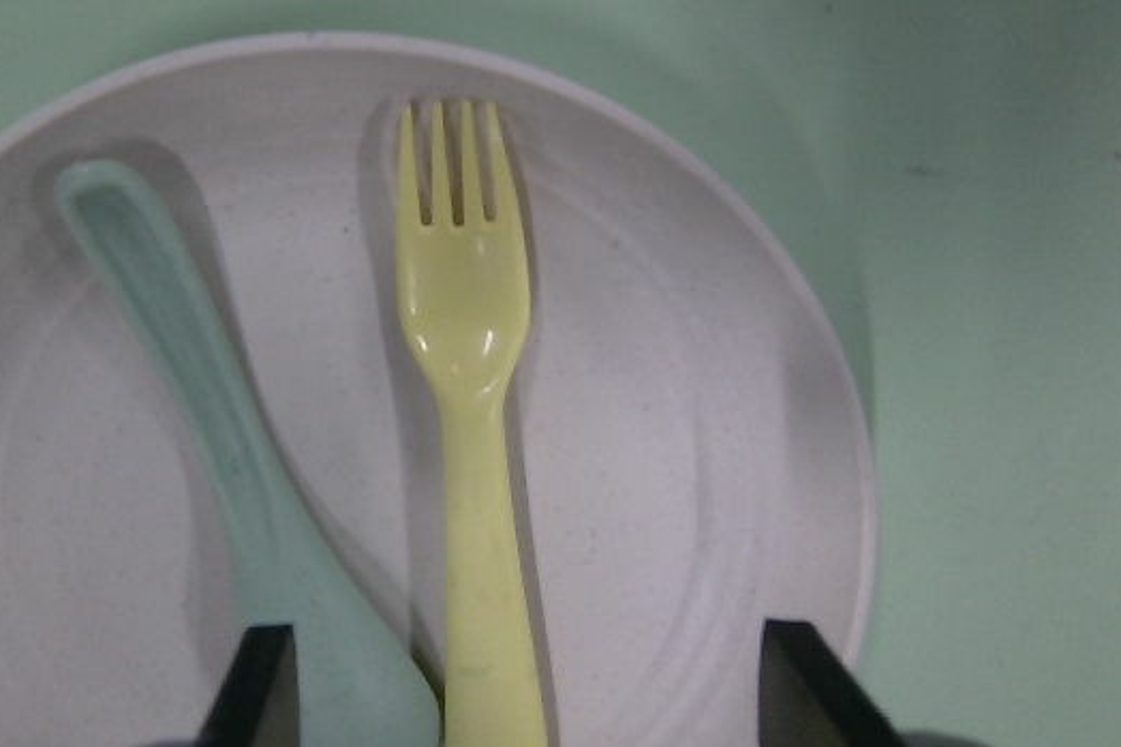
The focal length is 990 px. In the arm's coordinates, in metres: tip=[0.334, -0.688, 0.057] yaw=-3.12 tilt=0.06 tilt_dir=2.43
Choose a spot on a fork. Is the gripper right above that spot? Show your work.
Fork: at (458, 242)
Going straight down, the gripper lands at: (502, 568)
Offset right in the image ≈ -0.007 m
Offset up in the image ≈ 0.066 m
Image right, in the arm's axes = (cos(yaw), sin(yaw)) = (cos(-3.12), sin(-3.12)) = (-1.000, -0.022)
Image up, in the arm's axes = (-sin(yaw), cos(yaw)) = (0.022, -1.000)
Move = offset right × image right + offset up × image up = -0.007 × (-1.000, -0.022) + 0.066 × (0.022, -1.000) = (0.008, -0.066) m
Target = tip + move = (0.334, -0.688) + (0.008, -0.066) = (0.342, -0.754) m
Distance to move = √(0.008² + (-0.066)²) = 0.066 m
Lined up (within 0.02 m)? 0.066 ≥ 0.02, so no
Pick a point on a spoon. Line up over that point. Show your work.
Spoon: at (369, 705)
Going straight down, the gripper lands at: (502, 568)
Offset right in the image ≈ -0.029 m
Offset up in the image ≈ -0.034 m
Image right, in the arm's axes = (cos(yaw), sin(yaw)) = (cos(-3.12), sin(-3.12)) = (-1.000, -0.022)
Image up, in the arm's axes = (-sin(yaw), cos(yaw)) = (0.022, -1.000)
Move = offset right × image right + offset up × image up = -0.029 × (-1.000, -0.022) + (-0.034) × (0.022, -1.000) = (0.028, 0.035) m
Target = tip + move = (0.334, -0.688) + (0.028, 0.035) = (0.362, -0.653) m
Distance to move = √(0.028² + 0.035²) = 0.045 m
Lined up to begin with (within 0.02 m)? 0.045 ≥ 0.02, so no
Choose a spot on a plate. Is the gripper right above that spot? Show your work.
Plate: at (16, 596)
Going straight down, the gripper lands at: (502, 568)
Offset right in the image ≈ -0.100 m
Offset up in the image ≈ -0.006 m
Image right, in the arm's axes = (cos(yaw), sin(yaw)) = (cos(-3.12), sin(-3.12)) = (-1.000, -0.022)
Image up, in the arm's axes = (-sin(yaw), cos(yaw)) = (0.022, -1.000)
Move = offset right × image right + offset up × image up = -0.100 × (-1.000, -0.022) + (-0.006) × (0.022, -1.000) = (0.100, 0.008) m
Target = tip + move = (0.334, -0.688) + (0.100, 0.008) = (0.434, -0.680) m
Distance to move = √(0.100² + 0.008²) = 0.100 m
Lined up (within 0.02 m)? 0.100 ≥ 0.02, so no
